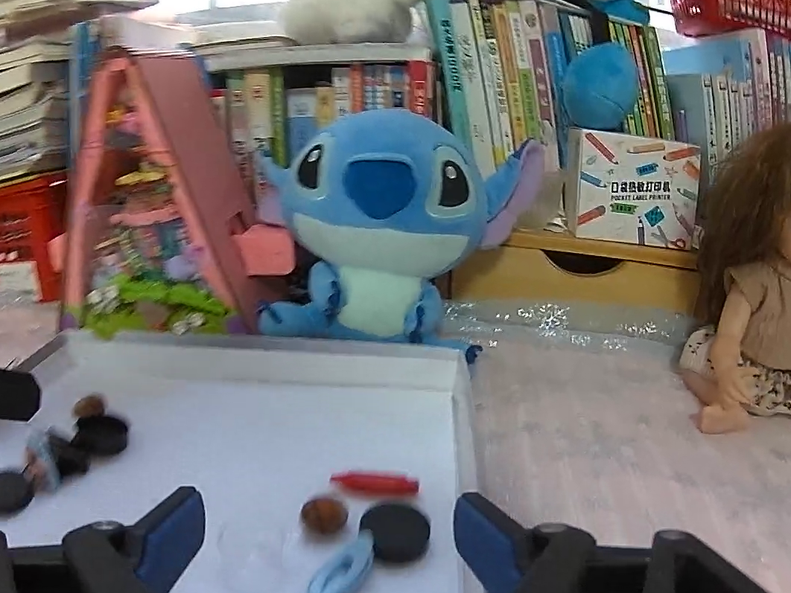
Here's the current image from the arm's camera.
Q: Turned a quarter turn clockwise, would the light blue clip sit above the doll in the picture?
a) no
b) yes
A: b)
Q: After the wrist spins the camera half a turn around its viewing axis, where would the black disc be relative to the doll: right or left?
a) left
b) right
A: b)
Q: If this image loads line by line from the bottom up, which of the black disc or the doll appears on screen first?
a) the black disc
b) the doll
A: a)
